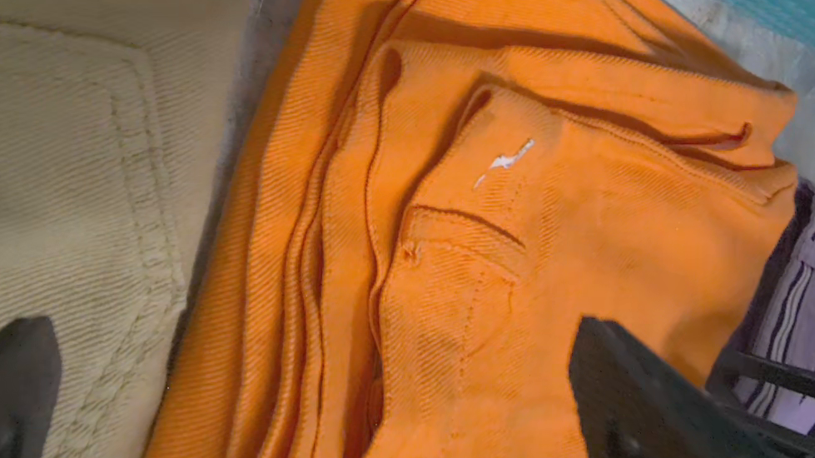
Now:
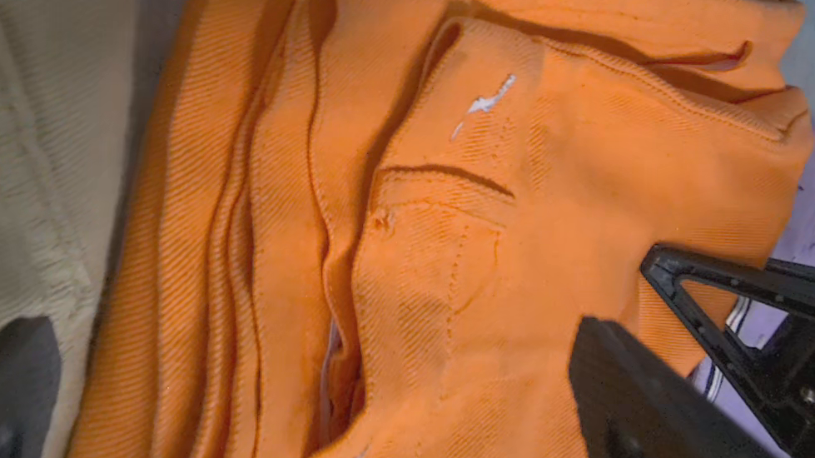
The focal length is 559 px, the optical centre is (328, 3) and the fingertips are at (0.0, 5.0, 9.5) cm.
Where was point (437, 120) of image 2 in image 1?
[463, 170]
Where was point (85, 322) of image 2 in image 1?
[176, 317]
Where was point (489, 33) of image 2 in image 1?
[514, 101]
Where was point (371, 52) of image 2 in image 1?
[422, 108]
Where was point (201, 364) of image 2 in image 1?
[276, 361]
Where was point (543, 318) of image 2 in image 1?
[550, 374]
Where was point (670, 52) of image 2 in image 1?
[684, 133]
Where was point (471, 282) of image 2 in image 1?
[485, 328]
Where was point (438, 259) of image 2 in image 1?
[456, 299]
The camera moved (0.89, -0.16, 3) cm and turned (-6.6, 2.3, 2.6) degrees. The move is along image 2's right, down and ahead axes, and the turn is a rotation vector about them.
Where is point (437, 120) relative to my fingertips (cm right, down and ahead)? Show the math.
Match in image 1: (463, 170)
Lens distortion: small, but non-square pixels can throw off triangulation
Estimated depth ≈ 15.9 cm
Right of the camera ≈ 3.1 cm
Down from the camera ≈ 3.1 cm
Offset = (right, down, depth) - fingertips = (3.1, 3.1, 15.9) - (0.0, 5.0, 9.5) = (3.1, -1.9, 6.4) cm
Is that point where the fingertips would close? no
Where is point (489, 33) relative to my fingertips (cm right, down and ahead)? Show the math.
Match in image 1: (514, 101)
Lens distortion: small
Corrected for the turn = (514, 101) rotated by (6.6, -2.3, -2.6) degrees = (490, 27)
Shift in y = 27 - 33 = -6 px, too small to triangulate
Estimated depth ≈ 16.3 cm
Right of the camera = (x - centre x) * depth / focal length = (489 - 328) * 16.3 / 559 = 4.7 cm
Down from the camera = (y - centre y) * depth / focal length = (33 - 3) * 16.3 / 559 = 0.9 cm
Offset = (right, down, depth) - fingertips = (4.7, 0.9, 16.3) - (0.0, 5.0, 9.5) = (4.7, -4.1, 6.8) cm
Is that point where the fingertips would close? no
